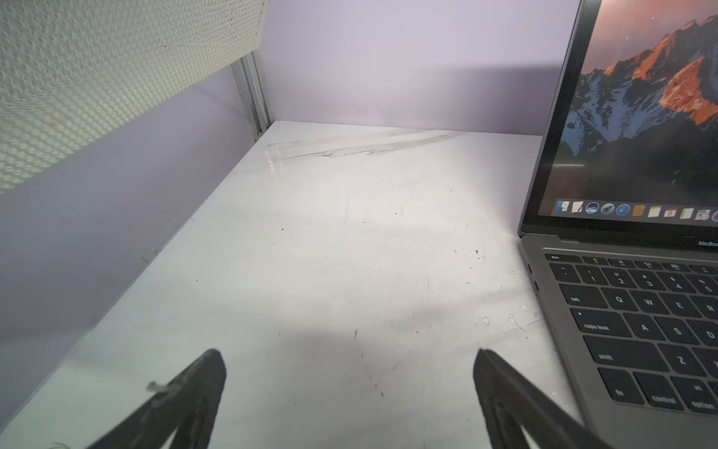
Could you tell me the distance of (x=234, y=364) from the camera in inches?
6.92

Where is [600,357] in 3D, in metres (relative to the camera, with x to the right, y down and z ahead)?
(0.154, 0.080, 0.157)

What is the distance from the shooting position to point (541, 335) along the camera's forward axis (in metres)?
0.177

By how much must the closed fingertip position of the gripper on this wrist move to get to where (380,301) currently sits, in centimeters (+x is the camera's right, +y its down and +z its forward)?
(2.1, 1.0, 10.6)

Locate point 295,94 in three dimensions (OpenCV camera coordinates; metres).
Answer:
(-0.100, -0.204, 0.429)

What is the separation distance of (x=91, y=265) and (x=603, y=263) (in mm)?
446

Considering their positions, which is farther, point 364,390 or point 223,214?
point 223,214

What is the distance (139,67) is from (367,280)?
7.44 inches

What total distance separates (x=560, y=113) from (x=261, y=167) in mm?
320

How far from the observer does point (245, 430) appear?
0.494 ft

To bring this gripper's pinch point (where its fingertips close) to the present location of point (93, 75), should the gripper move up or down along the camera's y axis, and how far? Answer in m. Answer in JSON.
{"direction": "up", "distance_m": 0.107}

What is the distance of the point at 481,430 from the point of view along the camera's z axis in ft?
0.474

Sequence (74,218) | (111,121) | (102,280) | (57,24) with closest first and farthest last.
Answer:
(57,24) → (111,121) → (74,218) → (102,280)

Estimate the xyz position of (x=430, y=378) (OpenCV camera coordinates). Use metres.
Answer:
(0.050, 0.095, 0.163)

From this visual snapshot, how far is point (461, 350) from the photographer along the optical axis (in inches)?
6.83

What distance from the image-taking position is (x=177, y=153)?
31.2 cm

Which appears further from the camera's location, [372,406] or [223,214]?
[223,214]

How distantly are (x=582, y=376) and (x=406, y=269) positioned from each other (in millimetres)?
125

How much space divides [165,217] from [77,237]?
0.082 metres

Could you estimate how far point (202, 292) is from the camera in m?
0.216

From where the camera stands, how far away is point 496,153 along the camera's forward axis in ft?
1.087

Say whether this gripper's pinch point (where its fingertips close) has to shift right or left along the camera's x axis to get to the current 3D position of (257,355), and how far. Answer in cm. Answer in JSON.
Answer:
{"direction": "left", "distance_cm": 6.8}

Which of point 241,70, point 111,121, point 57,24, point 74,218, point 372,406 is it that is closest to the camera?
point 57,24

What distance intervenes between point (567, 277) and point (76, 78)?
30.6 cm

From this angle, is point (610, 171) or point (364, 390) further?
point (610, 171)

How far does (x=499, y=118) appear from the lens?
0.382m

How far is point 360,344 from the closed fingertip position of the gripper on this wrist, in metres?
0.091
